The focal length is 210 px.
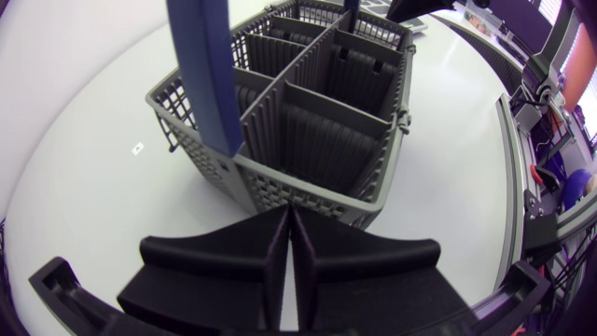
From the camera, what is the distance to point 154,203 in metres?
0.195

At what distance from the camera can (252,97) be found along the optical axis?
14.6cm

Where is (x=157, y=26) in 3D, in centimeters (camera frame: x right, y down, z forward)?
(-39.4, -37.4, 45.5)

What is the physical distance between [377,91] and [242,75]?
13.8 centimetres

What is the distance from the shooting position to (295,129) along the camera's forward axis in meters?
0.149

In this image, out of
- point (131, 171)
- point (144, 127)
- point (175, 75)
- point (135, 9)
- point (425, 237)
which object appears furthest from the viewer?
point (135, 9)

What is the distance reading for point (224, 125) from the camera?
0.077 m

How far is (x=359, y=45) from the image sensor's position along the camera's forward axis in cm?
18.2

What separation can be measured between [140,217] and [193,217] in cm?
7.0

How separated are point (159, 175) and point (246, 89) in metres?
0.155

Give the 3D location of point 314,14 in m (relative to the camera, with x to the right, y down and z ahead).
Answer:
(0.032, -0.176, 0.227)

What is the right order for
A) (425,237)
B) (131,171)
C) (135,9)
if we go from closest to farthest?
(425,237)
(131,171)
(135,9)

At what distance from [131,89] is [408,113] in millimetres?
424

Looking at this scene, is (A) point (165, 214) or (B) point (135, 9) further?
(B) point (135, 9)

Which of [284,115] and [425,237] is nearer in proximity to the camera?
[284,115]

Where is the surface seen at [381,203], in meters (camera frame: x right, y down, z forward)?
(0.039, 0.022, 0.082)

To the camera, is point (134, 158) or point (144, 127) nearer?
point (134, 158)

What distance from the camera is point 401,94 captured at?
126 millimetres

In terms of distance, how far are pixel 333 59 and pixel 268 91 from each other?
0.116 m

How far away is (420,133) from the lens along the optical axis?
0.252 m

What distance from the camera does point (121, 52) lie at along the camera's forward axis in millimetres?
400

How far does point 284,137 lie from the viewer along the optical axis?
0.159 m

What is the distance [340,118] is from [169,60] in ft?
1.247
